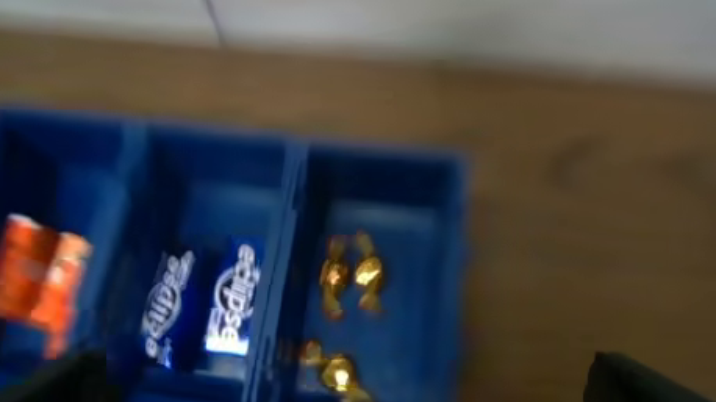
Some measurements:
Operator: What's the along-axis gap between the gripper tips and the rigid blue plastic tray at pixel (157,188)? Tell me briefly.
Robot: The rigid blue plastic tray at pixel (157,188): 20.8cm.
Operator: State whether the rigid blue plastic tray at pixel (157,188) appears left or right of the gripper. Tell me briefly.
Robot: Should be left.
